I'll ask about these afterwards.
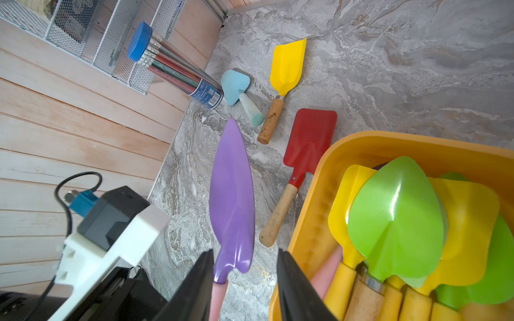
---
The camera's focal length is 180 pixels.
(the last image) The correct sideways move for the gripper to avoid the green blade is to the left.
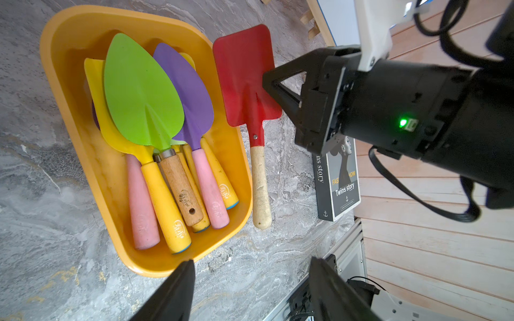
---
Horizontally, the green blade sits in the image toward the left.
